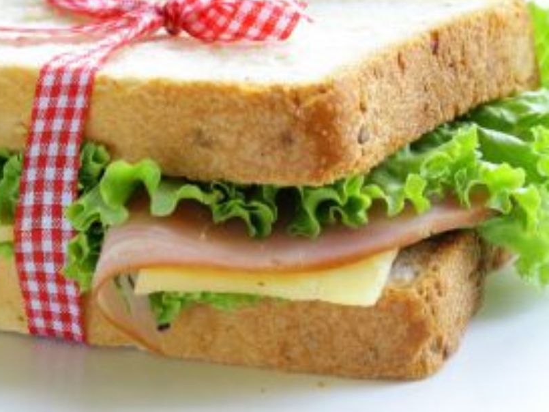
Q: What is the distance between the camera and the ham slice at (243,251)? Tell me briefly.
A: Relative to the camera, the ham slice at (243,251) sits at a depth of 451 millimetres.
